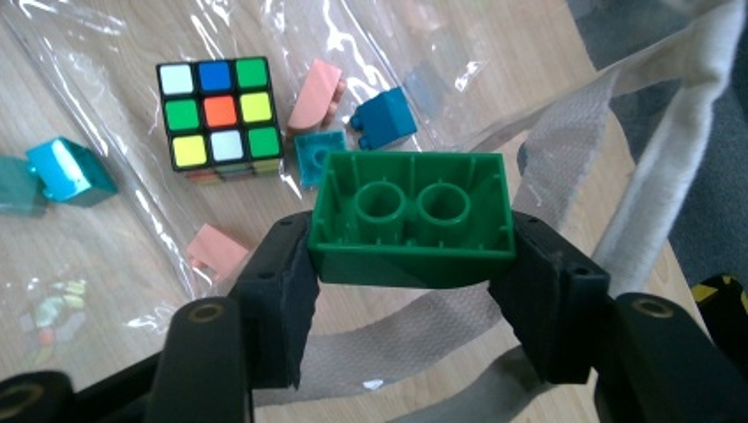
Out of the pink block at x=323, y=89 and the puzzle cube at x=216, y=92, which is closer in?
puzzle cube
